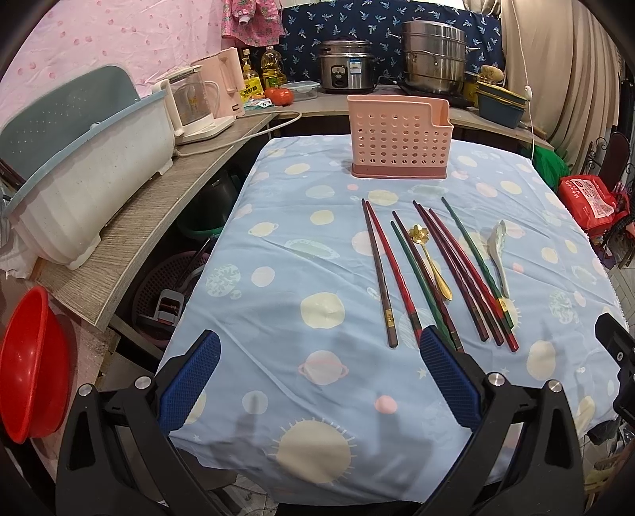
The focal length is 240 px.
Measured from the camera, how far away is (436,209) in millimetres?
344

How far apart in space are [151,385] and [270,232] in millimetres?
300

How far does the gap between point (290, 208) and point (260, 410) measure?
29.5 centimetres

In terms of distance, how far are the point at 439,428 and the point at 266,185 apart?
459mm

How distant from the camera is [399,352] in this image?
210 mm

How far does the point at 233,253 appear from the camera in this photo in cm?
32.9

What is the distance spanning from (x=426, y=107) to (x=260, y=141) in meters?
0.59

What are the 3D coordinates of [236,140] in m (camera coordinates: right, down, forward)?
(-0.190, -0.273, 0.500)

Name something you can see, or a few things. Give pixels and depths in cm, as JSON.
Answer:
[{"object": "kettle", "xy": [199, 103], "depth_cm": 50.7}, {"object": "counter", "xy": [215, 157], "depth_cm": 43.9}, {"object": "chopsticks", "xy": [418, 274], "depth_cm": 26.7}]

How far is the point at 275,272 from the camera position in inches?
11.64

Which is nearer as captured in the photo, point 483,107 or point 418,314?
point 418,314

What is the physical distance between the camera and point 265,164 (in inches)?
20.46

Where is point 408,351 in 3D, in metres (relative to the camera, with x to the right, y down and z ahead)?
(0.087, 0.090, 0.209)

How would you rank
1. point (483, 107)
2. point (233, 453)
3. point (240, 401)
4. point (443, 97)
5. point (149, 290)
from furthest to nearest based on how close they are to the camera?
point (443, 97) → point (483, 107) → point (149, 290) → point (240, 401) → point (233, 453)

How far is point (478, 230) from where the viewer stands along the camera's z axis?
0.999 feet

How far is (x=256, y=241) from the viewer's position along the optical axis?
33.8cm

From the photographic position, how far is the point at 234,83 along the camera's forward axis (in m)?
0.57
